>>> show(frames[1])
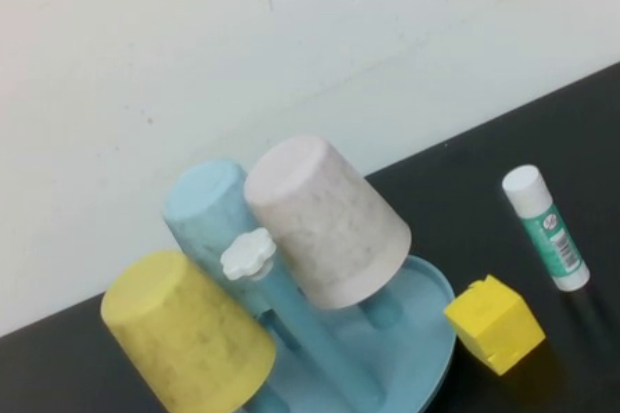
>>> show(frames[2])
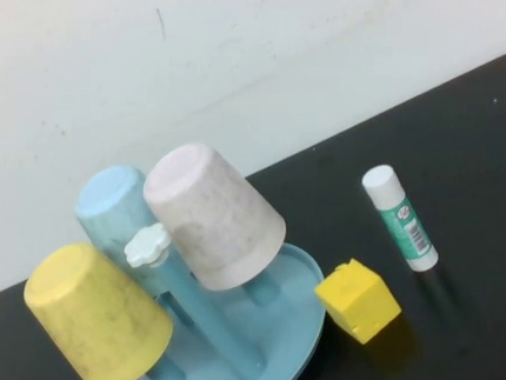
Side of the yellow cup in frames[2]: left.
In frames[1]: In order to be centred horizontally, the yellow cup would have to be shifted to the right.
